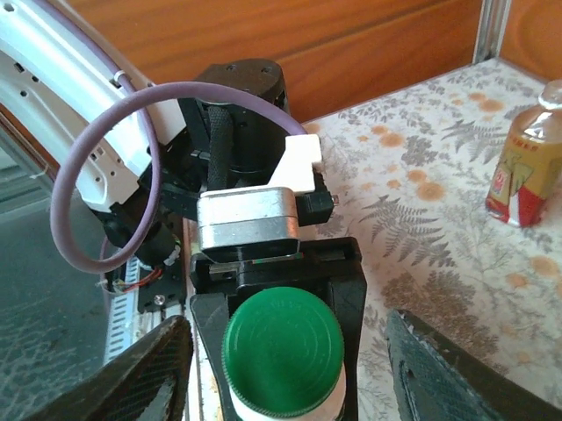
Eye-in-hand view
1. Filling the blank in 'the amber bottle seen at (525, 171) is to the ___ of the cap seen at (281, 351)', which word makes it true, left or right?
Right
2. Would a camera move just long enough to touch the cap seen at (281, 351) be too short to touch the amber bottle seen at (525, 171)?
Yes
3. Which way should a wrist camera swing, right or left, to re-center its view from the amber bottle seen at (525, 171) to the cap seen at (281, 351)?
Left
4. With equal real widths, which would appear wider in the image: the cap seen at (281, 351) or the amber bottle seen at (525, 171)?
The cap
